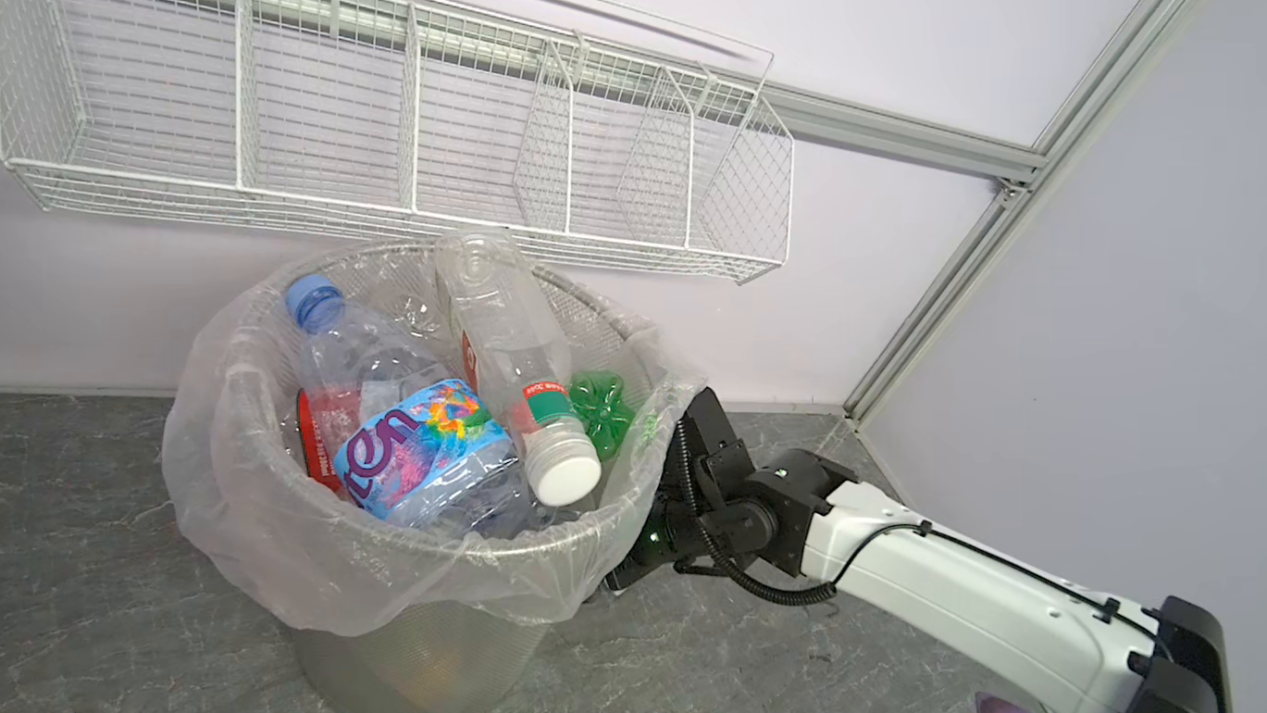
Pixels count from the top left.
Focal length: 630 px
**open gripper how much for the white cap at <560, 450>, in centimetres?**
approx. 3.9 centimetres

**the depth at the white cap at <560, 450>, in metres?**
approx. 0.338 metres

